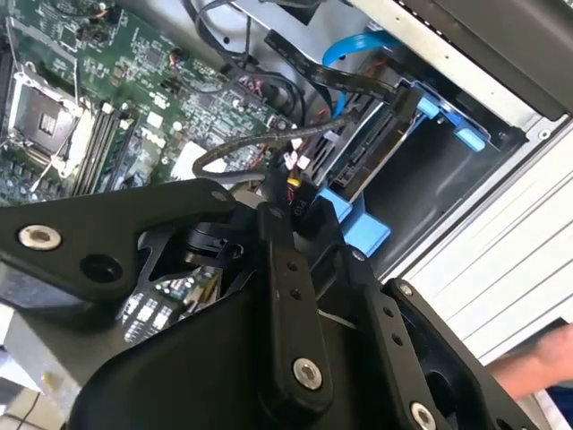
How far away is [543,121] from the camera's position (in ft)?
0.541

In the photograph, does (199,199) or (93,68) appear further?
(93,68)

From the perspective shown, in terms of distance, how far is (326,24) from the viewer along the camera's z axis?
0.723 ft

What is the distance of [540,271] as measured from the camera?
1.271ft

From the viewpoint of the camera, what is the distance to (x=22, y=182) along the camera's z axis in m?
0.403

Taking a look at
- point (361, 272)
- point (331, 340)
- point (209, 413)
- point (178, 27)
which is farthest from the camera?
point (178, 27)

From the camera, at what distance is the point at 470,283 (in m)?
0.408

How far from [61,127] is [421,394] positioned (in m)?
0.413

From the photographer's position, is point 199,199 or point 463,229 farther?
point 463,229

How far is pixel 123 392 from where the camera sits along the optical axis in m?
0.055

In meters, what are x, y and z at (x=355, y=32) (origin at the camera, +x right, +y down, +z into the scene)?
(0.044, -0.113, 0.220)

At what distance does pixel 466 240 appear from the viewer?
1.262 ft

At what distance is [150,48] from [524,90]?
297 mm

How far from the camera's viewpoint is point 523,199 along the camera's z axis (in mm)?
353

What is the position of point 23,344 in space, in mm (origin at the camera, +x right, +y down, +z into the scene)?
(-49, 25, 66)

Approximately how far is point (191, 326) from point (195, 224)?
3.7 centimetres

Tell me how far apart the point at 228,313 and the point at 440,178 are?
199mm

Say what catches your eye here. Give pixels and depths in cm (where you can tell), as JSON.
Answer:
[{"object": "black wire connector", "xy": [295, 190]}, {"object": "disk", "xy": [372, 152], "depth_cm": 20.2}]
